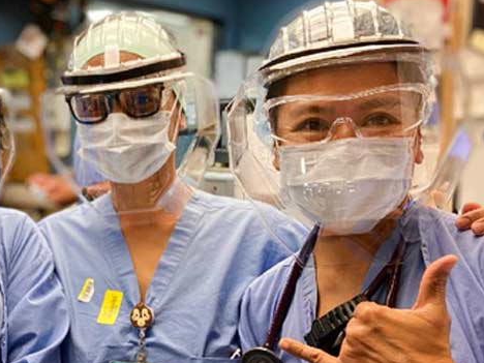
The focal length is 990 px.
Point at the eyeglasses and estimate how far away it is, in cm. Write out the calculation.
Pixel: (350, 113)
Opposite edges: (271, 121), (424, 107)
Apparent span = sqrt((424 - 271)^2 + (121 - 107)^2) = 154 px
Physical span ≈ 15.7 cm
Depth = focal length * physical span / apparent span = 990 * 15.7 / 154 = 100.9 cm
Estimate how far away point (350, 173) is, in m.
0.990
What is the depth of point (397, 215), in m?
1.039
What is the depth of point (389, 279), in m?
1.032
